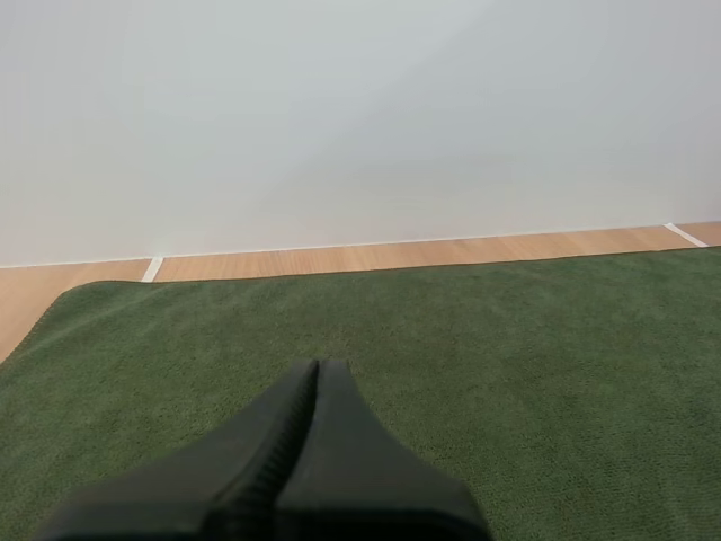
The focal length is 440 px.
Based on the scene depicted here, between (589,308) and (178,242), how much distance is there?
414 millimetres

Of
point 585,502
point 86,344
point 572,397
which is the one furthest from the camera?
point 86,344

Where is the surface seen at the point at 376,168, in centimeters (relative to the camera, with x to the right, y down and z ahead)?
(0.9, -10.3, 45.5)

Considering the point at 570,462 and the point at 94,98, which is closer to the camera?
the point at 570,462

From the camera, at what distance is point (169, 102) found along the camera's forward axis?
0.40 meters

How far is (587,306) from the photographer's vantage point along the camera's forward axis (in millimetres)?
388

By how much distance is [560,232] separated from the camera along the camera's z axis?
0.52 meters

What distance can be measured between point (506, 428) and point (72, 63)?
17.54 inches

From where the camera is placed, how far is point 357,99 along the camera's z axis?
0.41 meters

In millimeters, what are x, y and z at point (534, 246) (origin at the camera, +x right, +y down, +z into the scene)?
(188, -24, 495)

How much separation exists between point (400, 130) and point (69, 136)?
1.018 ft

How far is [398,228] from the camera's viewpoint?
49.5 cm

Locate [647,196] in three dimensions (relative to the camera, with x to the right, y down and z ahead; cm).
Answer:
(33.1, -8.4, 51.6)

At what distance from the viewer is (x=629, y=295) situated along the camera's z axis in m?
0.40

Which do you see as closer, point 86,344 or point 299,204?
point 86,344

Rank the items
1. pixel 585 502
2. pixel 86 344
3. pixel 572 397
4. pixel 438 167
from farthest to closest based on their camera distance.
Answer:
1. pixel 438 167
2. pixel 86 344
3. pixel 572 397
4. pixel 585 502

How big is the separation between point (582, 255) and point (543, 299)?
0.12 m

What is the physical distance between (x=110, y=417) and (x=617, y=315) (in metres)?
0.40

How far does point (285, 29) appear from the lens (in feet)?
1.23

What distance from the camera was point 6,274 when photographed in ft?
1.45

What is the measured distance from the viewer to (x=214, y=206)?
0.45 m

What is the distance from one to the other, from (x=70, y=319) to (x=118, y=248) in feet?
0.38

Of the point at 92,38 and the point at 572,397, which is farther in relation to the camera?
the point at 92,38
